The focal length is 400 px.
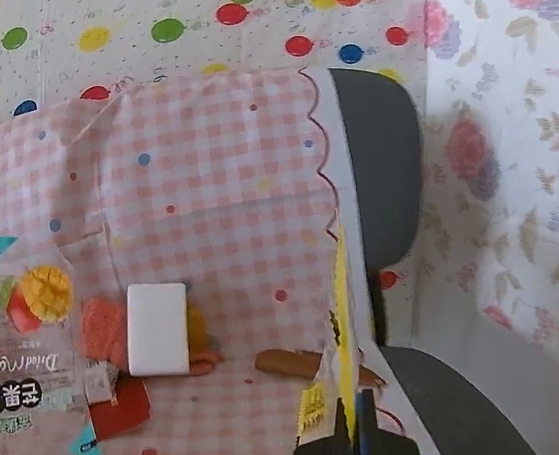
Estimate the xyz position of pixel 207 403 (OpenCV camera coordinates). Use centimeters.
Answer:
(-8.0, 17.8, 38.2)

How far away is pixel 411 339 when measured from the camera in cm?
85.6

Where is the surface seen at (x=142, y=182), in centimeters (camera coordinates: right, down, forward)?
(-16.2, -5.8, 45.4)

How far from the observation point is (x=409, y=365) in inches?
16.07

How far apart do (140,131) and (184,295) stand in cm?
20.7

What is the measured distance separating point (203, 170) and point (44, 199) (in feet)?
0.667

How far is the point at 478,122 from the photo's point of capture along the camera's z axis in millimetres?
589

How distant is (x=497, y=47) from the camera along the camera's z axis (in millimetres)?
517

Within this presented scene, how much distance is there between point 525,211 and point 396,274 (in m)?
0.350

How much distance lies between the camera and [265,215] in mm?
468

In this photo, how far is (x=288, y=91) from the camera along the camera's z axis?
1.571 ft

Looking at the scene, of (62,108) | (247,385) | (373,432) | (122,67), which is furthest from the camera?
(122,67)

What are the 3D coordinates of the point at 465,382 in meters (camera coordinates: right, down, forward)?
(0.193, 0.157, 0.358)

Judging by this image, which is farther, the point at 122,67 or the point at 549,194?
the point at 122,67

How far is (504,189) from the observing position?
546 millimetres

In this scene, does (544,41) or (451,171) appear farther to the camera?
(451,171)

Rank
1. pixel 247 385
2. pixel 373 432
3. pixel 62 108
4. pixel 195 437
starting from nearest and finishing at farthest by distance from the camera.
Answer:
pixel 373 432 → pixel 195 437 → pixel 247 385 → pixel 62 108

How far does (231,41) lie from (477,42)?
400 millimetres

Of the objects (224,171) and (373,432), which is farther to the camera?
(224,171)

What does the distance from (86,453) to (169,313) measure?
18.0cm

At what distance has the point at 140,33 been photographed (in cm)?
57.0

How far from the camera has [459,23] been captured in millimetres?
593

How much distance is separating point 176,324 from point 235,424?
13.2 centimetres
